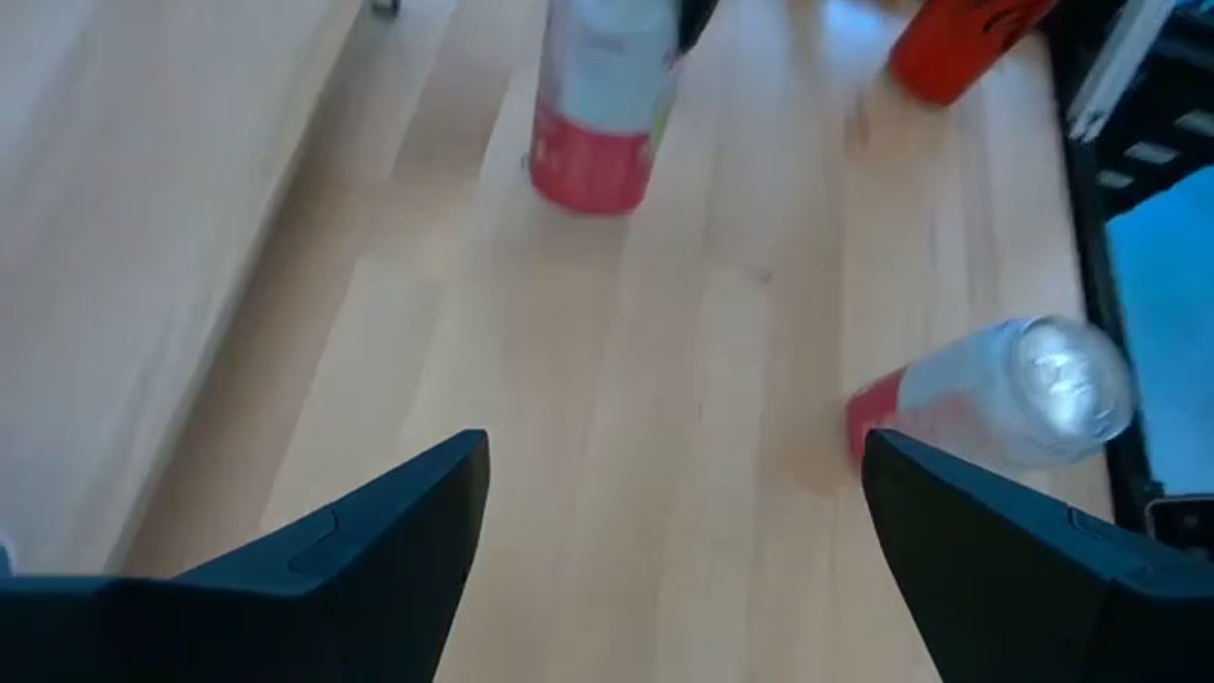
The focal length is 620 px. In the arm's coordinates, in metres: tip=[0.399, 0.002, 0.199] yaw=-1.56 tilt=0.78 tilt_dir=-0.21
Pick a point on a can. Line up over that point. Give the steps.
Can: at (1013, 399)
Going straight down, the gripper lands at: (542, 554)
Offset right in the picture ≈ 0.173 m
Offset up in the picture ≈ 0.052 m
Picture right, in the arm's axes = (cos(yaw), sin(yaw)) = (cos(-1.56), sin(-1.56)) = (0.011, -1.000)
Picture up, in the arm's axes = (-sin(yaw), cos(yaw)) = (1.000, 0.011)
Move = offset right * picture right + offset up * picture up = 0.173 * (0.011, -1.000) + 0.052 * (1.000, 0.011) = (0.054, -0.172) m
New position = tip + move = (0.399, 0.002) + (0.054, -0.172) = (0.453, -0.170) m
Length of the move = sqrt(0.054^2 + (-0.172)^2) = 0.180 m
Lined up before the move (within 0.02 m)? 0.180 >= 0.02, so no
